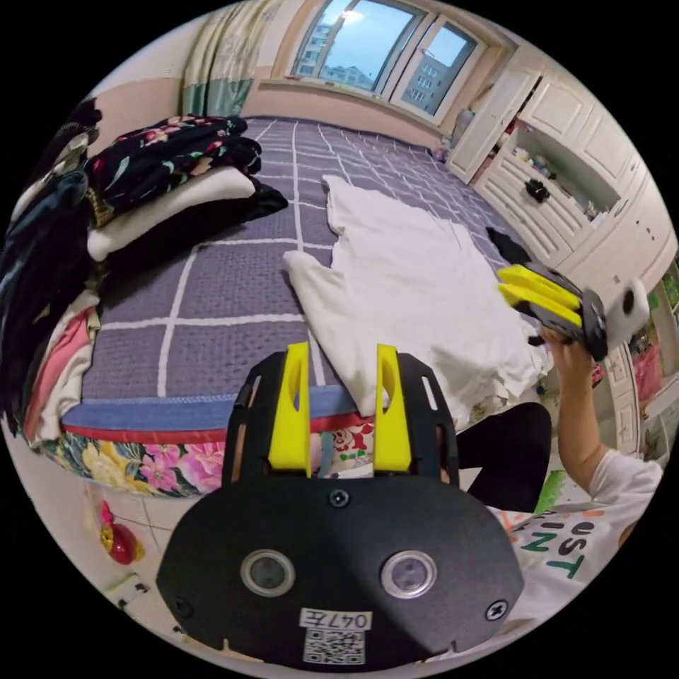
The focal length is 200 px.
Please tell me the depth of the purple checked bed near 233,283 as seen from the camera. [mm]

326mm

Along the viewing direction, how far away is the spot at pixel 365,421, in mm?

297mm

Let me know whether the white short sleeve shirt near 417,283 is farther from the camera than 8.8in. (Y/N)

Y

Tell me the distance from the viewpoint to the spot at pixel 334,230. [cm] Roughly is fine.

48cm

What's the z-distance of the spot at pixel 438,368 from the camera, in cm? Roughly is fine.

38cm

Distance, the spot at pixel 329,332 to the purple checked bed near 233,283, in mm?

203mm

